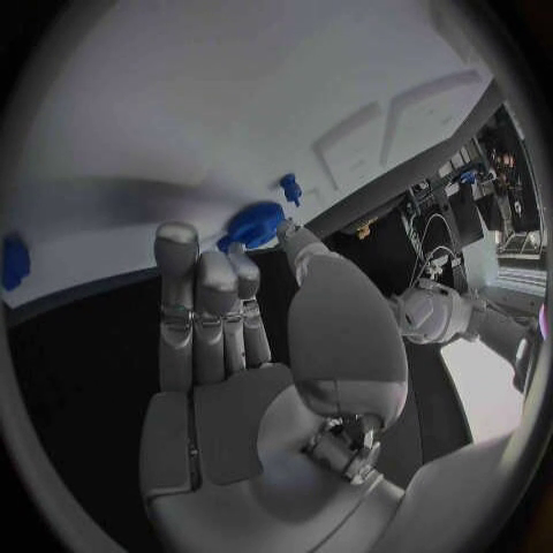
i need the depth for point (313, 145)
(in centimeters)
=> approx. 9.3 cm
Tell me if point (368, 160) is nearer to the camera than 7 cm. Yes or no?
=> no
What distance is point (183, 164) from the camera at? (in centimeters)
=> approx. 6.2 cm
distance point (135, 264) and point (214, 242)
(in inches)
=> approx. 3.5 in
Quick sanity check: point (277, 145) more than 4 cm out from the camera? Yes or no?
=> yes
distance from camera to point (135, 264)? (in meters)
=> approx. 0.113 m
